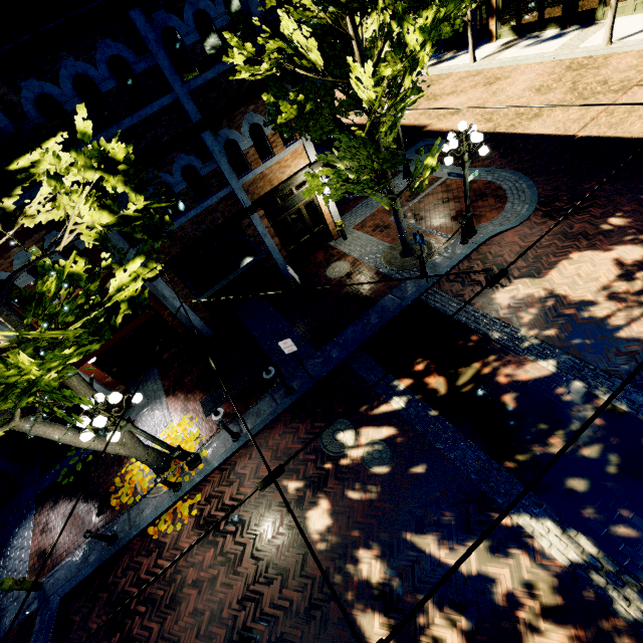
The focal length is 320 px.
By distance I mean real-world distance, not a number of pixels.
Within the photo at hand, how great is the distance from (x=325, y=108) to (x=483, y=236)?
256 inches

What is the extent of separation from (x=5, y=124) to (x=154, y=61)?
12.4 ft

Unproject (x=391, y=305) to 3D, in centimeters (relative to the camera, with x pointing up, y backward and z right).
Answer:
(50, -1034, 224)

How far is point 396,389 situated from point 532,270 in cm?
538

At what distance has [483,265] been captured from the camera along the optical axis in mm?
10180

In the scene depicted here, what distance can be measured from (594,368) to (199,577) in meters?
9.98

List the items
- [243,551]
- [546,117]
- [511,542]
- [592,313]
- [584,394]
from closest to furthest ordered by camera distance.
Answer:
[511,542], [584,394], [243,551], [592,313], [546,117]

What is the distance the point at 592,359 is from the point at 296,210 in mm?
10375

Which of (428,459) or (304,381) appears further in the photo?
(304,381)

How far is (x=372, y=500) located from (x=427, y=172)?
7.74m

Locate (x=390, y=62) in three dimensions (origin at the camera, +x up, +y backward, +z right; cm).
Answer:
(637, -792, 169)

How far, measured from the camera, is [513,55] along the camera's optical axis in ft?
67.6

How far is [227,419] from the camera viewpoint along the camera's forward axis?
9805 mm

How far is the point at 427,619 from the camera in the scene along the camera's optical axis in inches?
216

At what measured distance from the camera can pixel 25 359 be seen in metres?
4.35

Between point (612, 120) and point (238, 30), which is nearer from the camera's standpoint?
point (238, 30)

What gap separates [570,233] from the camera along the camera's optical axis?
385 inches

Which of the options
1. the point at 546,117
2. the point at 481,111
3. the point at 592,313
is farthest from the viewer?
the point at 481,111

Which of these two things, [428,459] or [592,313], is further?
[592,313]

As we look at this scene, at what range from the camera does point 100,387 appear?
11.9 m

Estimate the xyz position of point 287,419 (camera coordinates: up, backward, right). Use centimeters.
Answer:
(-279, -915, -96)

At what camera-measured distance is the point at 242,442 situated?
9.02 meters

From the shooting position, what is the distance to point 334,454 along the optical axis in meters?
7.97
